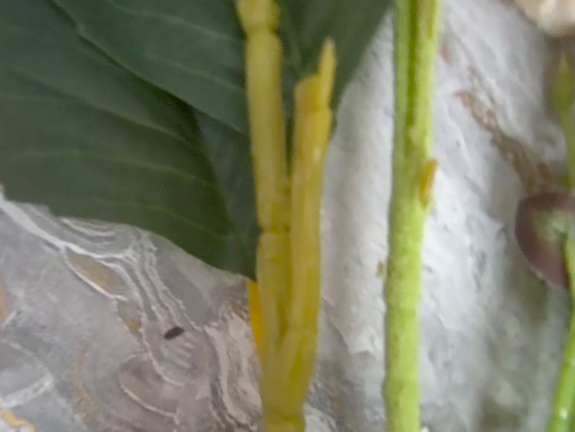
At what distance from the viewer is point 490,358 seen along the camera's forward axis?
0.375 ft

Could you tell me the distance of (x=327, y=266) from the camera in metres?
0.107

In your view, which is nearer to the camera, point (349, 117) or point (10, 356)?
point (10, 356)

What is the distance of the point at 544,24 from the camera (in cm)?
12.0

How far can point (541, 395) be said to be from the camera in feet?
0.382

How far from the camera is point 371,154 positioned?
0.375ft

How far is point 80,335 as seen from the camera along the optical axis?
90 millimetres

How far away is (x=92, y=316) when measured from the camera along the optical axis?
0.299 ft

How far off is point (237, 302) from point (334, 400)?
0.033m

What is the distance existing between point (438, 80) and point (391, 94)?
14 mm

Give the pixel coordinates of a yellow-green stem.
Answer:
(288, 406)

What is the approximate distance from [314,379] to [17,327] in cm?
7.1

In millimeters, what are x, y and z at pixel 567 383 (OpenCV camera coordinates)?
(57, 33, 90)

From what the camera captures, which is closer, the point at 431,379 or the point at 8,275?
the point at 8,275

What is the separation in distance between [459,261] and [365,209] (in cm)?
2.9

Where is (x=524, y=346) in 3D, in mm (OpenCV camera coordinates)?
(63, 33, 117)

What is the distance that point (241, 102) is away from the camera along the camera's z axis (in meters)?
0.085
